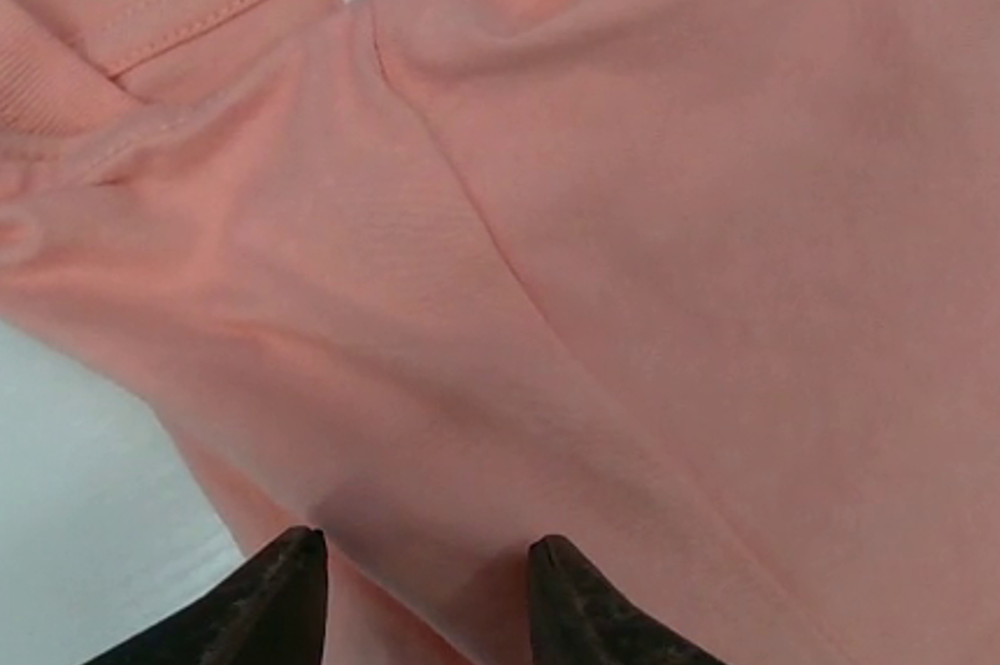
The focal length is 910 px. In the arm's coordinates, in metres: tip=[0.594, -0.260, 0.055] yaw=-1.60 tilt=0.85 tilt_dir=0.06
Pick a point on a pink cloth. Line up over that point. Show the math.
Pink cloth: pixel (726, 231)
Going straight down, the gripper lands at: (440, 528)
Gap right in the image: about 0.051 m
Gap up in the image: about 0.054 m
Image right, in the arm's axes = (cos(yaw), sin(yaw)) = (cos(-1.60), sin(-1.60)) = (-0.029, -1.000)
Image up, in the arm's axes = (-sin(yaw), cos(yaw)) = (1.000, -0.029)
Move = gap right * image right + gap up * image up = 0.051 * (-0.029, -1.000) + 0.054 * (1.000, -0.029) = (0.053, -0.053) m
Target = tip + move = (0.594, -0.260) + (0.053, -0.053) = (0.647, -0.313) m
Length of the move = sqrt(0.053^2 + (-0.053)^2) = 0.075 m
Lined up before moving (within 0.02 m)? 0.075 >= 0.02, so no
